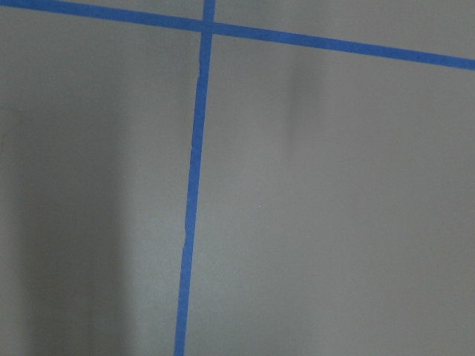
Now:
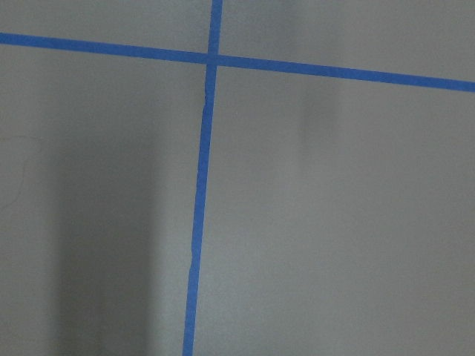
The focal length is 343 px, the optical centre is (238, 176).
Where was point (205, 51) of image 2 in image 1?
[200, 18]
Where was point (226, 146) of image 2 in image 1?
[222, 120]
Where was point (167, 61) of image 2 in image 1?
[158, 27]
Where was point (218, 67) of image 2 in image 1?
[213, 35]
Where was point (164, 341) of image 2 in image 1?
[157, 320]
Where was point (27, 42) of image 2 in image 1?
out of view
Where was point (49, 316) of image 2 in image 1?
[34, 297]
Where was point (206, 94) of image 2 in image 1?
[201, 64]
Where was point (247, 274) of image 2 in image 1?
[242, 251]
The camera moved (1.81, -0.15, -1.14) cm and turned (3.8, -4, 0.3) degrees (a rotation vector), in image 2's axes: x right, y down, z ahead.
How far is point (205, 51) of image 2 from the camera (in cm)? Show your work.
Match in image 1: (200, 18)
Lens distortion: small
Corrected for the turn = (200, 18) rotated by (-3.8, 4, -0.3) degrees = (224, 46)
Disparity in x = 224 − 205 = 19 px
Pixels from centre = 224 − 238 = -14 px
Depth = (focal length × move right − pixels from centre × move ahead) ÷ disparity = (343 × 1.81 − (-14) × (-1.14)) ÷ 19 = (620.83 − 15.96) ÷ 19 = 604.87 ÷ 19 = 31.8 cm
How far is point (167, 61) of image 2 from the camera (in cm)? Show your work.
Match in image 1: (158, 27)
Lens distortion: small
Corrected for the turn = (158, 27) rotated by (-3.8, 4, -0.3) degrees = (184, 55)
Disparity in x = 184 − 167 = 17 px
Pixels from centre = 184 − 238 = -54 px
Depth = (focal length × move right − pixels from centre × move ahead) ÷ disparity = (343 × 1.81 − (-54) × (-1.14)) ÷ 17 = (620.83 − 61.56) ÷ 17 = 559.27 ÷ 17 = 32.9 cm
